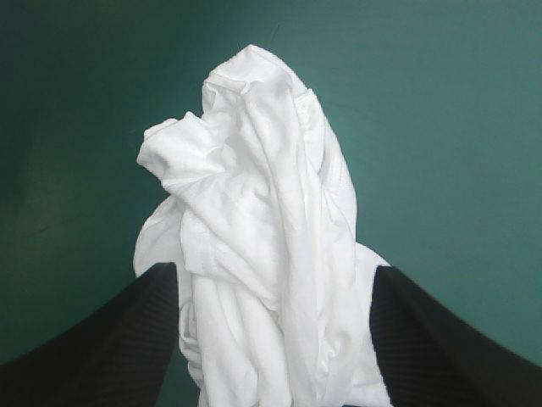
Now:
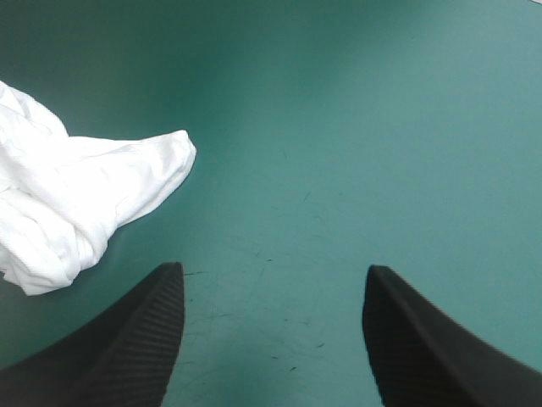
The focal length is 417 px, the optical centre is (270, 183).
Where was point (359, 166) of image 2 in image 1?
[339, 49]
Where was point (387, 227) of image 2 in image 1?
[381, 137]
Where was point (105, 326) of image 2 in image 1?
on the gripper
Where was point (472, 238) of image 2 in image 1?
[509, 136]
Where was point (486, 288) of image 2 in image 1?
[527, 207]
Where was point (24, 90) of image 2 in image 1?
out of view
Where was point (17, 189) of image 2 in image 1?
out of view
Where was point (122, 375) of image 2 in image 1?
on the gripper
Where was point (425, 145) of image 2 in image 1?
out of view
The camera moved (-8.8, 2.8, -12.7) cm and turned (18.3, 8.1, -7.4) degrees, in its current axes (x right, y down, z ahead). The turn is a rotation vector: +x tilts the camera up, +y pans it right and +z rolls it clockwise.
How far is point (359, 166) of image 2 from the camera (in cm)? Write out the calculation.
In image 1: (339, 49)
Lens distortion: small
Corrected for the turn = (339, 49) rotated by (-18.3, -8.1, 7.4) degrees = (285, 193)
Shift in x = 285 - 359 = -74 px
Pixels from centre = 285 - 270 = 15 px
Depth = (focal length * move right - pixels from centre * move ahead) / shift = (417 * (-8.8) - 15 * (-12.7)) / (-74) = (-3669.6 - (-190.5)) / (-74) = -3479.1 / (-74) = 47.0 cm
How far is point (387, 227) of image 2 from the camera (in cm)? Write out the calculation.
In image 1: (381, 137)
Lens distortion: small
Corrected for the turn = (381, 137) rotated by (-18.3, -8.1, 7.4) degrees = (317, 282)
Shift in x = 317 - 387 = -70 px
Pixels from centre = 317 - 270 = 47 px
Depth = (focal length * move right - pixels from centre * move ahead) / shift = (417 * (-8.8) - 47 * (-12.7)) / (-70) = (-3669.6 - (-596.9)) / (-70) = -3072.7 / (-70) = 43.9 cm
